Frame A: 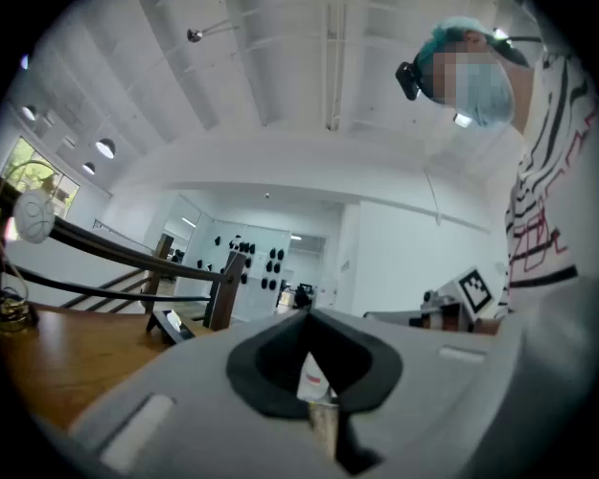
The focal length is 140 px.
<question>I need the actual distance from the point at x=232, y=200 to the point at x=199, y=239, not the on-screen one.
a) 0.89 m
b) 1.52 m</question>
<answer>b)</answer>
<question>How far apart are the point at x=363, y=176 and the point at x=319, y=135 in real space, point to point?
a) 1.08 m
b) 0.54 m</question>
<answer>a)</answer>
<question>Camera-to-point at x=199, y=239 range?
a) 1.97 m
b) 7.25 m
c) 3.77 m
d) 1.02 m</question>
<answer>c)</answer>
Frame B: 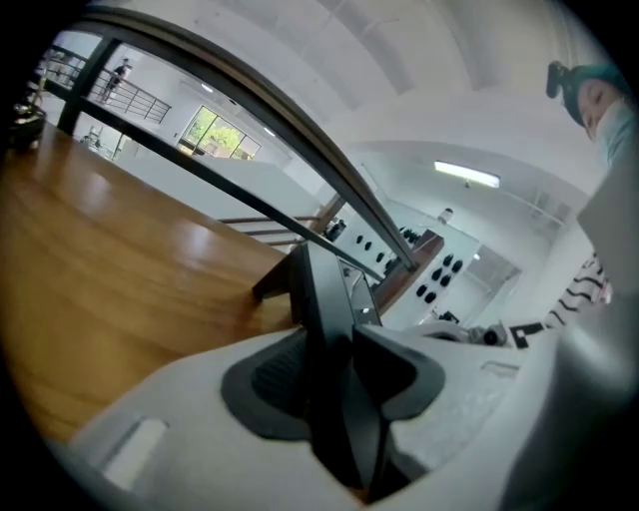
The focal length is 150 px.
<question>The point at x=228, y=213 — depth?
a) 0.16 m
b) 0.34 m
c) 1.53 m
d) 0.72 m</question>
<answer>c)</answer>
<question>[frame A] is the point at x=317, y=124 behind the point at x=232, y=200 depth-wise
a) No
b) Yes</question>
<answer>a)</answer>
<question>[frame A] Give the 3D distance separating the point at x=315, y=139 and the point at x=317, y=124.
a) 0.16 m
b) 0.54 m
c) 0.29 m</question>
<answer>b)</answer>
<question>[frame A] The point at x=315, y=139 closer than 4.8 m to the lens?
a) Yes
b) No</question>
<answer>a)</answer>
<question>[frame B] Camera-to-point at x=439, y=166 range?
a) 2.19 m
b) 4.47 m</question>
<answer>a)</answer>
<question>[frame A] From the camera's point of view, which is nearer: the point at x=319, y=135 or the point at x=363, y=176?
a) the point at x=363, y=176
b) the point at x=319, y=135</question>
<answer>a)</answer>
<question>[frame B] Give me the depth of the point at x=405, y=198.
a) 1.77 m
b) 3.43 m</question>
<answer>b)</answer>
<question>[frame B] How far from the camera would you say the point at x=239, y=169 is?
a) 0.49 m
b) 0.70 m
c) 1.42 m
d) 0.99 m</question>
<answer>c)</answer>
